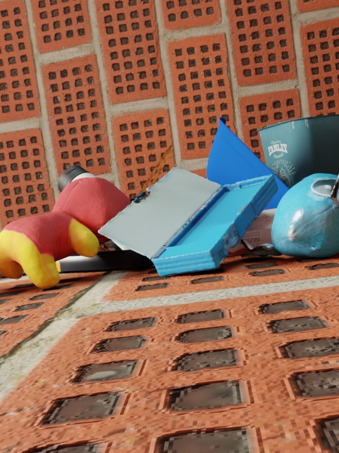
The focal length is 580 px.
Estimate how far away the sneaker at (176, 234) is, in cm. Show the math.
Opposite edges: (118, 246), (224, 190)
True span across the view ≈ 22.6 cm
Span in pixels = √((224 − 118)² + (246 − 190)²) = 120 px
Depth = focal length × true span ÷ span in pixels = 580 × 22.6 ÷ 120 = 109.2 cm
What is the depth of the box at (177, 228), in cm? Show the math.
Opposite edges: (99, 232), (277, 185)
True span across the view ≈ 25.8 cm
Span in pixels = √((277 − 99)² + (232 − 185)²) = 184 px
Depth = focal length × true span ÷ span in pixels = 580 × 25.8 ÷ 184 = 81.3 cm
